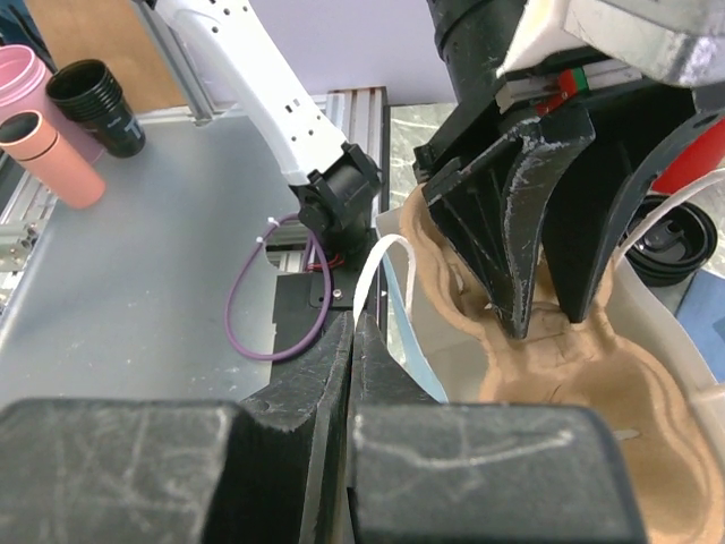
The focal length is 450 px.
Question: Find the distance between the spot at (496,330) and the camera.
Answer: 23.2 cm

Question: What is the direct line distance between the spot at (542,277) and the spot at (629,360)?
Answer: 5.9 cm

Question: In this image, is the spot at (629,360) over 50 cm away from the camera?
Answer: no

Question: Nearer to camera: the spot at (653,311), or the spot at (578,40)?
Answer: the spot at (578,40)

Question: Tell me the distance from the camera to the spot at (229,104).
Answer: 74.9 cm

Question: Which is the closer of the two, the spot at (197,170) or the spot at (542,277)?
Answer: the spot at (542,277)

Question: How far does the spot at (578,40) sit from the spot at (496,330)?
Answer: 14.7 cm

